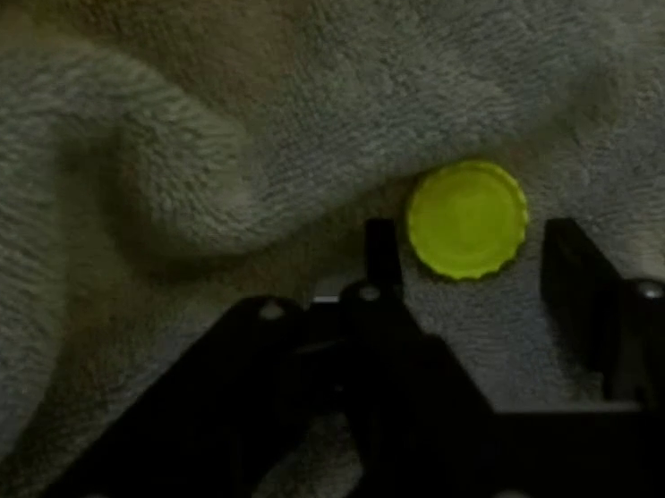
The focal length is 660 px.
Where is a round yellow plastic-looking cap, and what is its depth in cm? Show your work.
Location: (467, 220)
Endpoints: (408, 239), (527, 201)
Apparent size = √((527 − 408)² + (239 − 201)²) = 125 px
Physical size ≈ 3.1 cm
Depth = focal length × physical size ÷ apparent size = 660 × 3.1 ÷ 125 = 16.4 cm
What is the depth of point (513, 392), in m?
0.163
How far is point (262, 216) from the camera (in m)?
0.142
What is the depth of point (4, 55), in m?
0.106
